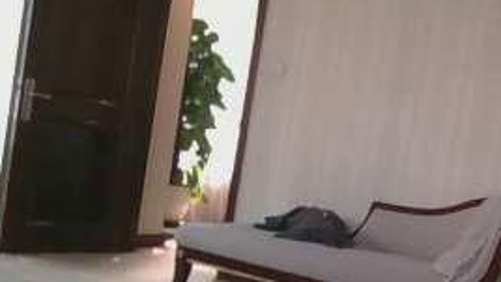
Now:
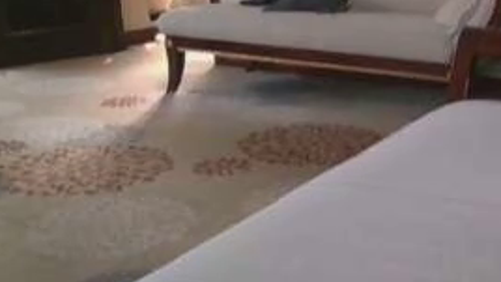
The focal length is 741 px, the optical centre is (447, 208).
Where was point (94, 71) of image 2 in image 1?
[100, 268]
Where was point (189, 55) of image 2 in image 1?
[195, 266]
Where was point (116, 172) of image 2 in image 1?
out of view
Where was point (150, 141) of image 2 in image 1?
out of view
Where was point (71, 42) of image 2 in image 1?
[85, 237]
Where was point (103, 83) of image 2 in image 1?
[107, 281]
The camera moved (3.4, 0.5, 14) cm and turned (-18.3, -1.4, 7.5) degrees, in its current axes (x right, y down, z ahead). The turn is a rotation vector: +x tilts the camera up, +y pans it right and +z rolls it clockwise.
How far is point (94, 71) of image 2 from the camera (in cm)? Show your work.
In image 1: (100, 268)
Lens distortion: small
With the camera's turn undone = (100, 268) rotated by (18.3, 1.4, -7.5) degrees = (112, 74)
Disparity in x = 112 - 94 = 18 px
Pixels from centre = 112 - 447 = -335 px
Depth = (focal length × move right - pixels from centre × move ahead) / disparity = (741 × 3.4 - (-335) × 14) / 18 = (2519.4 - (-4690)) / 18 = 7209.4 / 18 = 400.5 cm
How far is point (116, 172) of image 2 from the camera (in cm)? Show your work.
In image 1: out of view, so can't triangulate
Depth ≈ 245.6 cm
